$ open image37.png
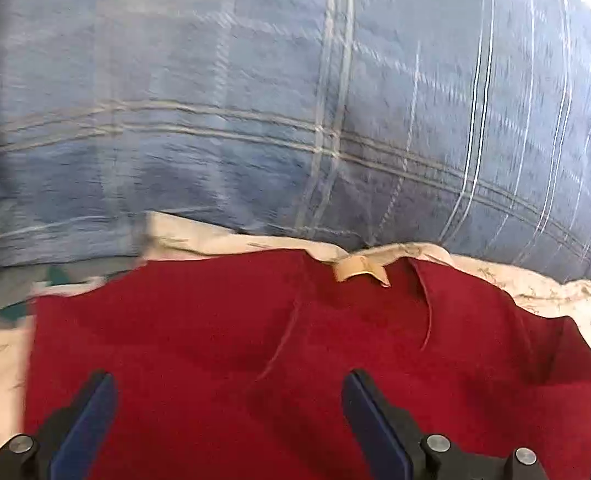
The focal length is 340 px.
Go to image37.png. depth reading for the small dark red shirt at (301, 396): 0.158 metres
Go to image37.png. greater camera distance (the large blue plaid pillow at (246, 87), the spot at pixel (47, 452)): the large blue plaid pillow at (246, 87)
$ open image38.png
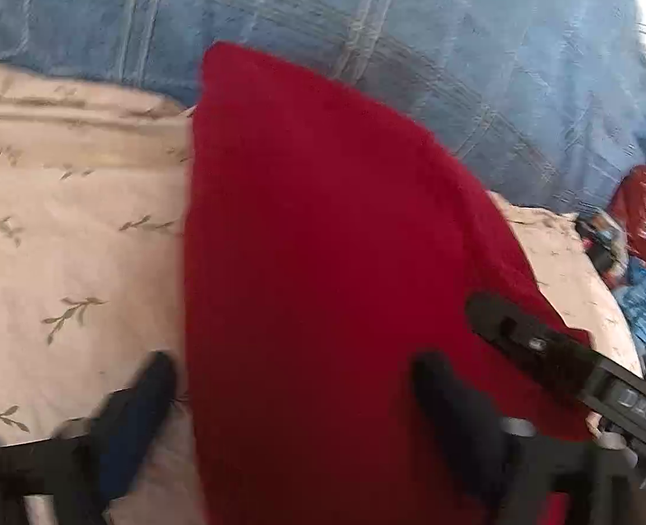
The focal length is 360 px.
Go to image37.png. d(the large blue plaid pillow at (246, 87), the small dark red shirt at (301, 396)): 0.191 metres
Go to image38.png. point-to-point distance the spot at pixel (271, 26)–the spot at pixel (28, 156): 0.164 metres
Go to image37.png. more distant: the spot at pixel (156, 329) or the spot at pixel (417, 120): the spot at pixel (417, 120)
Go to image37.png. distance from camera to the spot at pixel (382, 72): 0.232 metres
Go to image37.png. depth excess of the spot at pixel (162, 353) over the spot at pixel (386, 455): 0.080 metres
